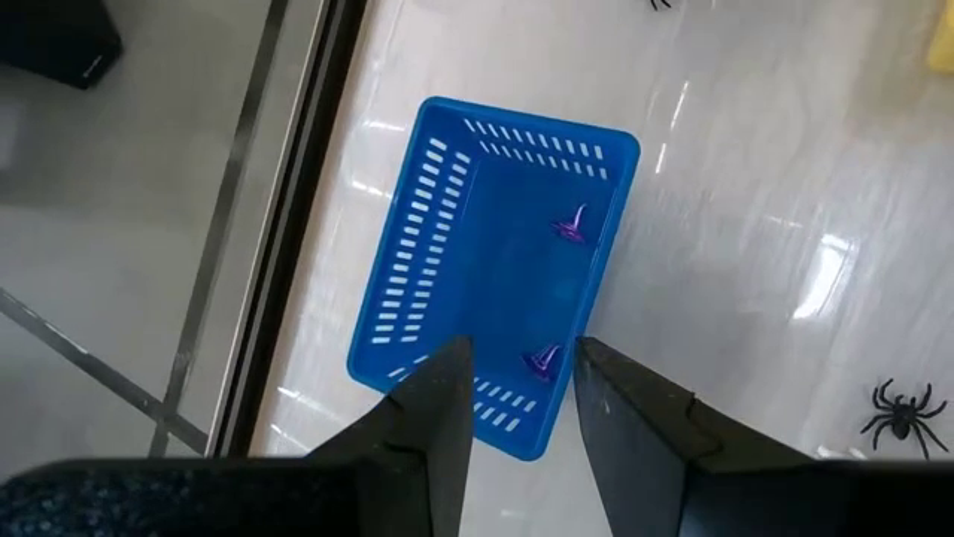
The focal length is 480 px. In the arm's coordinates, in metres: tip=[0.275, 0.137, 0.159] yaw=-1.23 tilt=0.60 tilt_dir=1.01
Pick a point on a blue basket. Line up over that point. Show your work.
Blue basket: at (482, 276)
Where the gripper would land: (620, 338)
Error right in the picture ≈ -0.078 m
Error up in the picture ≈ 0.036 m
Picture right, in the arm's axes = (cos(yaw), sin(yaw)) = (cos(-1.23), sin(-1.23)) = (0.334, -0.942)
Picture up, in the arm's axes = (-sin(yaw), cos(yaw)) = (0.942, 0.334)
Move = error right * picture right + error up * picture up = -0.078 * (0.334, -0.942) + 0.036 * (0.942, 0.334) = (0.008, 0.085) m
New position = tip + move = (0.275, 0.137) + (0.008, 0.085) = (0.283, 0.222) m
Distance to move = sqrt(0.008^2 + 0.085^2) = 0.085 m
Lined up before the move (within 0.02 m)? 0.085 >= 0.02, so no
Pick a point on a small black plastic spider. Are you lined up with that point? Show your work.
Small black plastic spider: at (902, 416)
Where the gripper would land: (620, 338)
Error right in the picture ≈ 0.121 m
Error up in the picture ≈ -0.033 m
Picture right, in the arm's axes = (cos(yaw), sin(yaw)) = (cos(-1.23), sin(-1.23)) = (0.334, -0.942)
Picture up, in the arm's axes = (-sin(yaw), cos(yaw)) = (0.942, 0.334)
Move = error right * picture right + error up * picture up = 0.121 * (0.334, -0.942) + (-0.033) * (0.942, 0.334) = (0.009, -0.125) m
New position = tip + move = (0.275, 0.137) + (0.009, -0.125) = (0.284, 0.012) m
Distance to move = sqrt(0.009^2 + (-0.125)^2) = 0.125 m
Lined up (within 0.02 m)? 0.125 >= 0.02, so no
